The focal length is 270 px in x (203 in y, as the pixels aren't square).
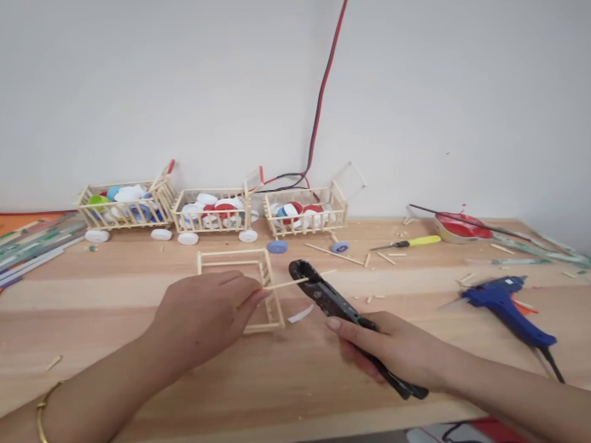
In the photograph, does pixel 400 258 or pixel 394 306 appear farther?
pixel 400 258

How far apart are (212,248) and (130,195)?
0.17 m

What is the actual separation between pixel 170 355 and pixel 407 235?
48.1 cm

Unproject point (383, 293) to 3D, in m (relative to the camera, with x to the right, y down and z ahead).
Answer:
(0.127, 0.139, 0.423)

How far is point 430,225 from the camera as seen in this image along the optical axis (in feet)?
1.98

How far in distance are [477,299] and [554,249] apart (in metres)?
0.31

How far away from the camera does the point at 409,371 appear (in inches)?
9.80

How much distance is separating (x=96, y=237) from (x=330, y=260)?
0.38 metres

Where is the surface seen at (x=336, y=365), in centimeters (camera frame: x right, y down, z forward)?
(4.3, 21.1, 31.9)

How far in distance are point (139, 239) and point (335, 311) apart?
0.34m

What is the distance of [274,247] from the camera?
44.7 cm

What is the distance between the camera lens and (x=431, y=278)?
0.47 m

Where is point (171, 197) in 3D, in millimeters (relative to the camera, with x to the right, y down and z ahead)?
(-196, -51, 405)

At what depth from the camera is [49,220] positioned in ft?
1.38

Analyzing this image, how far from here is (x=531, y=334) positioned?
0.39 m

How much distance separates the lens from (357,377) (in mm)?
315

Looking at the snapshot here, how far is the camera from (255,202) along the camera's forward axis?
0.49 metres

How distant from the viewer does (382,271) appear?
462mm

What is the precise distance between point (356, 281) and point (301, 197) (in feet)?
0.67
